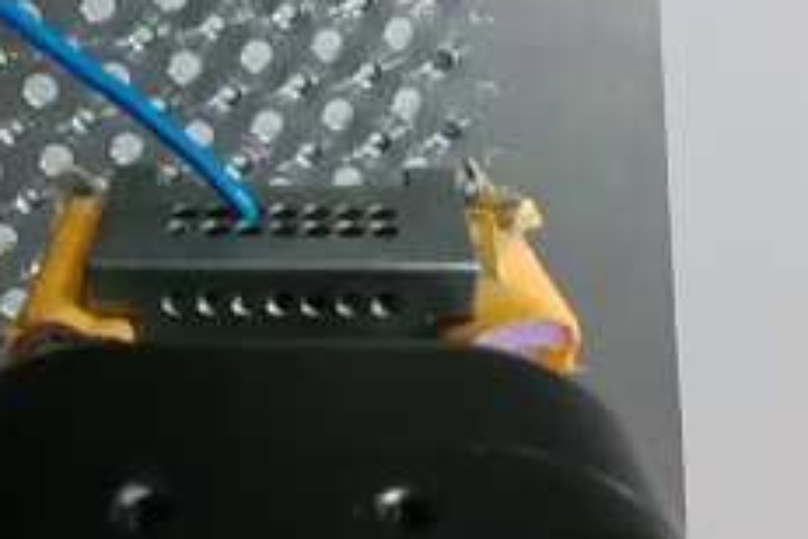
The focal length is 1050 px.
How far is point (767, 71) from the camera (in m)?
0.345
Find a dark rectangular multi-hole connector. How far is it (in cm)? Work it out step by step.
Position in the image: (351, 264)
Edge pixels: (92, 253), (473, 253)
Apparent size = 473 − 92 = 381 px
Physical size ≈ 4.3 cm
Distance from the camera = focal length × physical size ÷ apparent size = 1050 × 4.3 ÷ 381 = 11.9 cm
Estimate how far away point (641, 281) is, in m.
0.344
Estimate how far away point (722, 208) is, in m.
0.356
